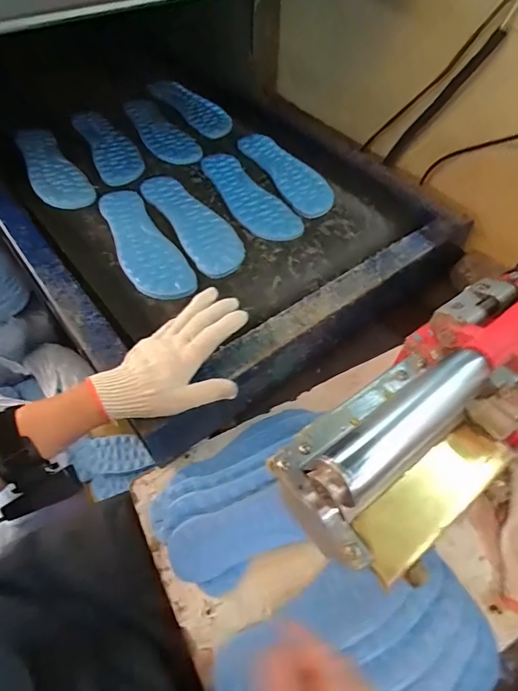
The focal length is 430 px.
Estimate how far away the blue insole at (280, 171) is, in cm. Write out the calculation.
Edges: (253, 133), (326, 214)
Physical span ≈ 19.1 cm
Apparent span = √((326 - 253)² + (214 - 133)²) = 109 px
Distance = focal length × physical span / apparent span = 430 × 19.1 / 109 = 75.3 cm
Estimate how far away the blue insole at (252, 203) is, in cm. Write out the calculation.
Edges: (203, 157), (292, 240)
Physical span ≈ 19.8 cm
Apparent span = √((292 - 203)² + (240 - 157)²) = 122 px
Distance = focal length × physical span / apparent span = 430 × 19.8 / 122 = 69.8 cm
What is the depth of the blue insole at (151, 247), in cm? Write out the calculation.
Edges: (104, 194), (181, 298)
Physical span ≈ 18.7 cm
Apparent span = √((181 - 104)² + (298 - 194)²) = 129 px
Distance = focal length × physical span / apparent span = 430 × 18.7 / 129 = 62.3 cm
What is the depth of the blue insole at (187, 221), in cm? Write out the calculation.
Edges: (158, 176), (232, 273)
Physical span ≈ 18.7 cm
Apparent span = √((232 - 158)² + (273 - 176)²) = 122 px
Distance = focal length × physical span / apparent span = 430 × 18.7 / 122 = 65.9 cm
